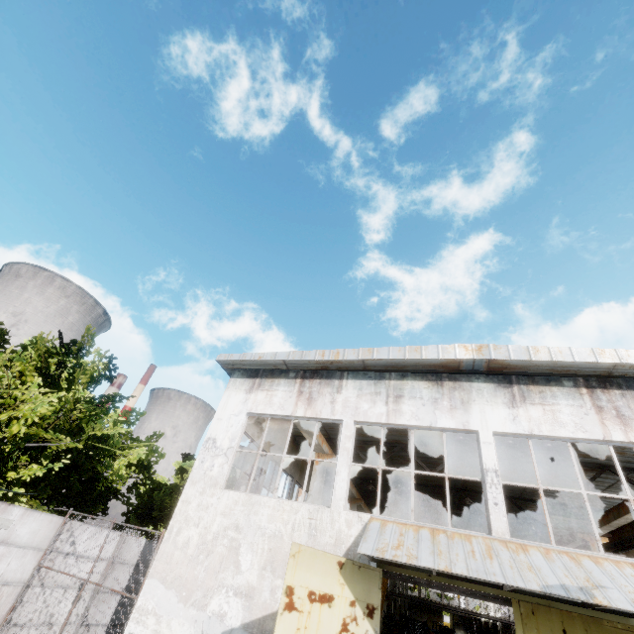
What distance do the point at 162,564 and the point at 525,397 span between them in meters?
11.8

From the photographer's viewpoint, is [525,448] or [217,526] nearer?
[217,526]

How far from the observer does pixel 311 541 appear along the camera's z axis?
8.59 metres

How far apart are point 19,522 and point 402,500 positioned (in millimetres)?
24097

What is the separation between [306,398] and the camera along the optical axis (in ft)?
38.0

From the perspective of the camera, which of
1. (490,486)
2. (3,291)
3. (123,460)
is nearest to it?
(490,486)

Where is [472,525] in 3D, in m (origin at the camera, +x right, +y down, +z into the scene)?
(13.54, 18.21, 27.69)

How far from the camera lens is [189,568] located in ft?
29.3

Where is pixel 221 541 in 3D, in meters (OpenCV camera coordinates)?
(-2.77, 6.50, 9.18)

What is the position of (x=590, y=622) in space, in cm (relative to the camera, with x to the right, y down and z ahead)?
(554, 618, 641)

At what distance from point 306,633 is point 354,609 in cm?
131

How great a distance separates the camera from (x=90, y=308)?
74125 mm

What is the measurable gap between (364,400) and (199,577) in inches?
269

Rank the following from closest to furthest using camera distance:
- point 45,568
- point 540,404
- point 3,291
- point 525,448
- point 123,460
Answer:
point 540,404 → point 45,568 → point 525,448 → point 123,460 → point 3,291

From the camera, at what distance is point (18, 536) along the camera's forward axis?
988 centimetres

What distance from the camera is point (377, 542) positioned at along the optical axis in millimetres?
7258

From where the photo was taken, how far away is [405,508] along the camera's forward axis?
2739 centimetres

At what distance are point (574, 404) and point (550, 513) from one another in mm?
14460

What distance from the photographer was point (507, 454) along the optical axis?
15.0 meters

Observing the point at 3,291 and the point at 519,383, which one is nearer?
the point at 519,383

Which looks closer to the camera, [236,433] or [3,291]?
[236,433]

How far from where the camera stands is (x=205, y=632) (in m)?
7.91

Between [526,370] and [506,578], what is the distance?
6.03m
